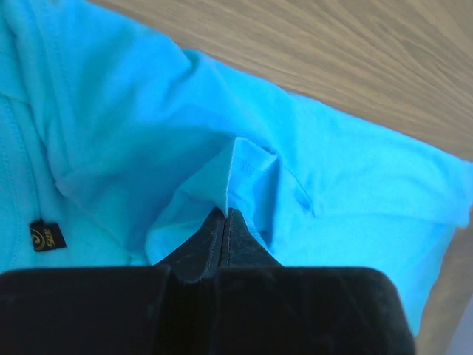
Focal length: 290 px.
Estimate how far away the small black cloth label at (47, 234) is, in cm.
15.6
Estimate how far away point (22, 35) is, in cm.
11.9
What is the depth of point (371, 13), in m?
0.235
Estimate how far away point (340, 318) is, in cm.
3.1
